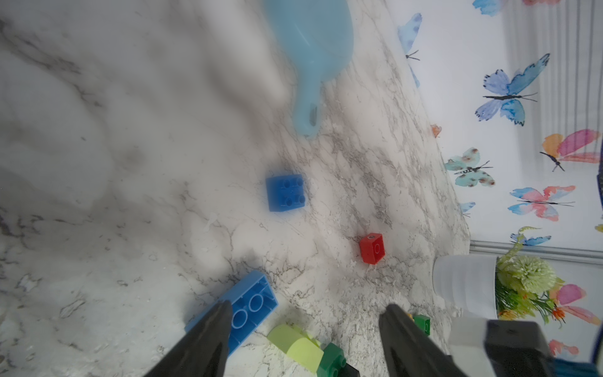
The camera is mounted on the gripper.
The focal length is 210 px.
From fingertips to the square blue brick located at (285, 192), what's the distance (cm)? The distance separating the square blue brick located at (285, 192) from the fingertips is 11.9cm.
